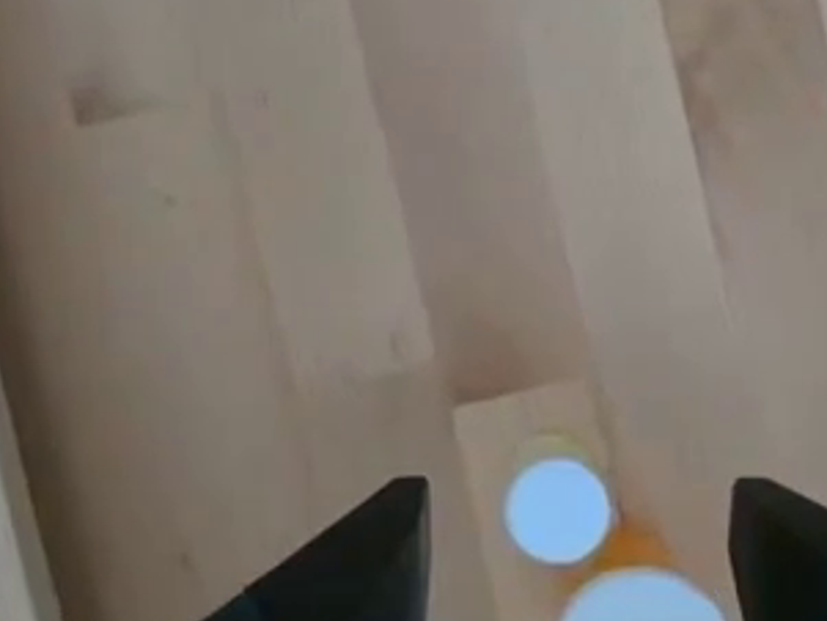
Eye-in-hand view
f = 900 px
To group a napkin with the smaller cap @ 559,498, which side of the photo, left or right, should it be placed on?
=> Right.
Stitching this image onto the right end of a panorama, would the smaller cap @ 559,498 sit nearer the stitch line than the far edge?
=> No.
